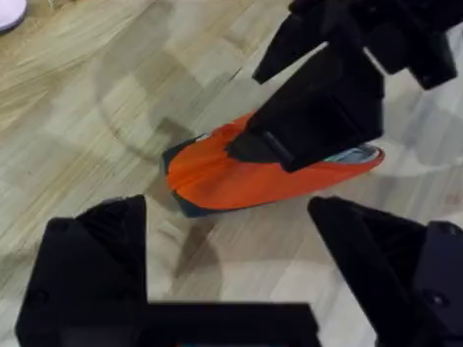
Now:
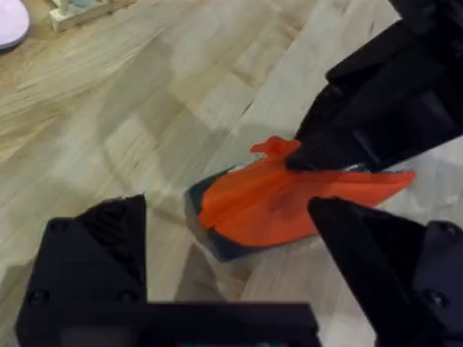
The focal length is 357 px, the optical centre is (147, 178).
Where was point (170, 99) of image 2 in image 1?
[156, 68]
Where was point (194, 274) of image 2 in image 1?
[160, 225]
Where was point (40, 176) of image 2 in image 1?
[33, 142]
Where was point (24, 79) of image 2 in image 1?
[22, 56]
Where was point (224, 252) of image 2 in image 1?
[187, 210]
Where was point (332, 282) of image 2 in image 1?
[294, 238]
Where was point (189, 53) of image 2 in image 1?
[181, 20]
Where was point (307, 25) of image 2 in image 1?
out of view
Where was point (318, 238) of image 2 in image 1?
[287, 198]
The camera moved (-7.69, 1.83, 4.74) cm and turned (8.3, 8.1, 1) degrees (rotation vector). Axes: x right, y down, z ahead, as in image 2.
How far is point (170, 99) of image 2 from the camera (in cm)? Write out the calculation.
Match in image 1: (156, 68)
Lens distortion: small
Corrected for the turn = (156, 68) rotated by (-8.3, -8.1, -1) degrees = (104, 122)
Disparity in x = 104 − 170 = -66 px
Pixels from centre = 104 − 147 = -43 px
Depth = (focal length × move right − pixels from centre × move ahead) ÷ disparity = (357 × (-7.69) − (-43) × 4.74) ÷ (-66) = (-2745.33 − (-203.82)) ÷ (-66) = -2541.51 ÷ (-66) = 38.5 cm
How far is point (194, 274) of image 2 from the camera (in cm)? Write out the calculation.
Match in image 1: (160, 225)
Lens distortion: small
Corrected for the turn = (160, 225) rotated by (-8.3, -8.1, -1) degrees = (110, 280)
Disparity in x = 110 − 194 = -84 px
Pixels from centre = 110 − 147 = -37 px
Depth = (focal length × move right − pixels from centre × move ahead) ÷ disparity = (357 × (-7.69) − (-37) × 4.74) ÷ (-84) = (-2745.33 − (-175.38)) ÷ (-84) = -2569.95 ÷ (-84) = 30.6 cm
